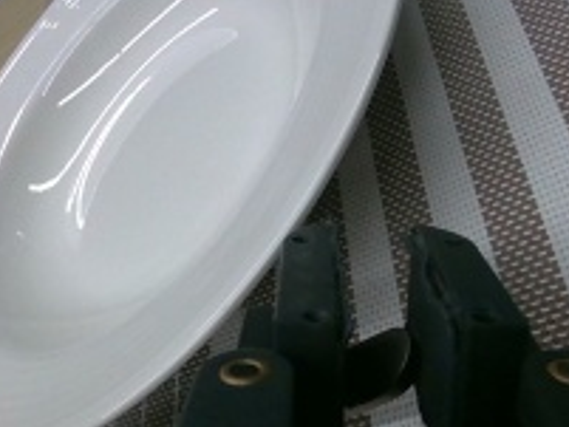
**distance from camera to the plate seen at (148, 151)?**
22.6 cm

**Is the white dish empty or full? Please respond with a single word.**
Empty

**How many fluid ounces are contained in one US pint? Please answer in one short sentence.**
One US pint contains 16 US fluid ounces.

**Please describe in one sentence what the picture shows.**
A glossy white dish rests on a striped woven mat, with the dark jaws of a gripper visible at the lower edge of the picture.

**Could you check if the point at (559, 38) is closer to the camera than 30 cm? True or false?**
True

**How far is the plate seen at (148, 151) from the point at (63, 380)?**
10.0 cm

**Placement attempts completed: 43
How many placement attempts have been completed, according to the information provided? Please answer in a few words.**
43 placement attempts

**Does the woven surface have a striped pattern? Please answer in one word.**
Yes

